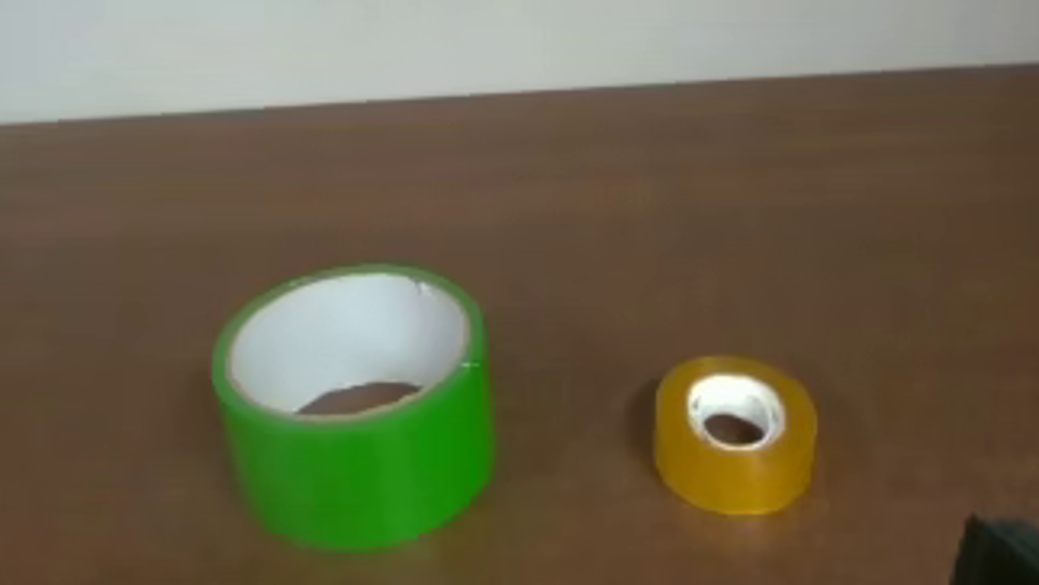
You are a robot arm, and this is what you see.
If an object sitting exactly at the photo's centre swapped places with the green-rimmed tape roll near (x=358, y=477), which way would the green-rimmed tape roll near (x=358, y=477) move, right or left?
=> right
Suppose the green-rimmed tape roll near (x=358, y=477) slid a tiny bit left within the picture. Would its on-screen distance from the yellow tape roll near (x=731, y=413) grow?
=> yes
